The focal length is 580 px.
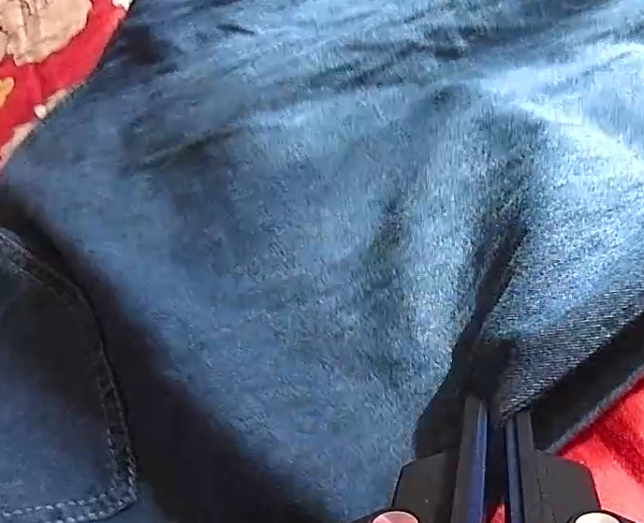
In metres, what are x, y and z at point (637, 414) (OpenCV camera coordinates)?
(0.084, 0.042, 0.135)

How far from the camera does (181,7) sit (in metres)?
0.228

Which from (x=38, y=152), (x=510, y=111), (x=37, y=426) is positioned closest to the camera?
(x=37, y=426)

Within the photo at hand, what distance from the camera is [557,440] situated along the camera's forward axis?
12.9 cm

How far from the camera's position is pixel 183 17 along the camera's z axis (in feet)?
0.748

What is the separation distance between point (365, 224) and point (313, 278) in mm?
22

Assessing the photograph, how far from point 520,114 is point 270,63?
95 mm

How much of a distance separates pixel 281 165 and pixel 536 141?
3.08 inches

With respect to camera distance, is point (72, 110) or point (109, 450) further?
point (72, 110)

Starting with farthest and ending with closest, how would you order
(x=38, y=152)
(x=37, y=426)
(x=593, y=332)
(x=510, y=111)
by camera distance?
(x=38, y=152), (x=510, y=111), (x=37, y=426), (x=593, y=332)

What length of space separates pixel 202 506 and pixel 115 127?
136mm

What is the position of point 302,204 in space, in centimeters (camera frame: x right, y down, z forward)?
(-0.6, -1.7, 17.1)

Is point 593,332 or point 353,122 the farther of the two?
point 353,122

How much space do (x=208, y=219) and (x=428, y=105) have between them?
0.080m

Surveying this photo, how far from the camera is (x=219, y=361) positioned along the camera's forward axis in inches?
5.82

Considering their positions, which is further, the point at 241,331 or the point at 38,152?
the point at 38,152

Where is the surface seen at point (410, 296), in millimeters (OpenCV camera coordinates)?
(23, 9, 147)

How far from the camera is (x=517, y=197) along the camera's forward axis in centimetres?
15.0

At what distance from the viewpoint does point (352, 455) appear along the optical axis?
13.0 cm

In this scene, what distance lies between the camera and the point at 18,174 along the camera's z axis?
192 mm

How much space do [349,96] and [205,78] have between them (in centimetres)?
5.9

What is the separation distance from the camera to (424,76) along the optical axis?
193 mm

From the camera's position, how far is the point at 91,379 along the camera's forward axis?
0.147 meters
